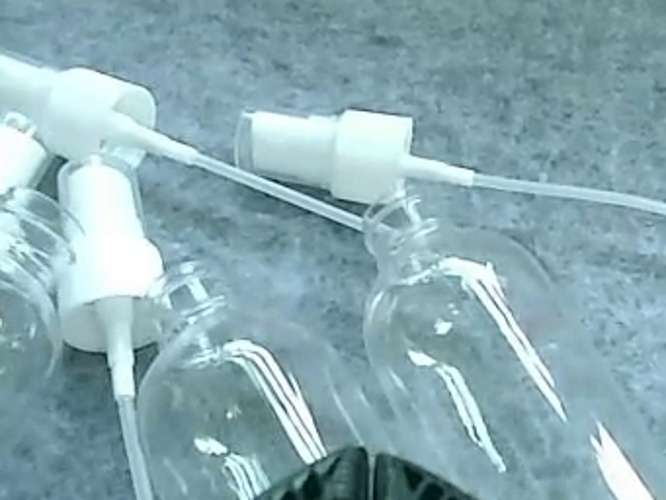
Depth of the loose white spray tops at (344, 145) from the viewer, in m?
Roughly 0.211m from the viewpoint.

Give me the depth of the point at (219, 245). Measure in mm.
Somewhere near 215mm.

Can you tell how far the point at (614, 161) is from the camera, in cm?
It's 23.9cm away.

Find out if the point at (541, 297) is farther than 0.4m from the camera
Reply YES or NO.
NO.

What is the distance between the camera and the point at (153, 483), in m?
0.181m or so.

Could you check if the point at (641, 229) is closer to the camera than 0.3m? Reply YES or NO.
YES.

